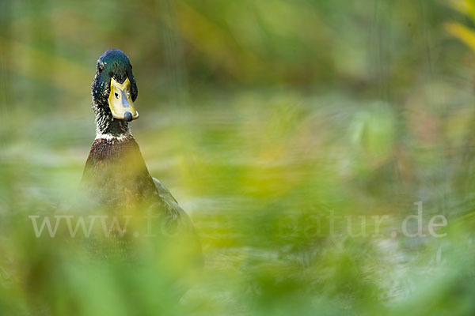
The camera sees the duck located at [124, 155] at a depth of 1.33 m.
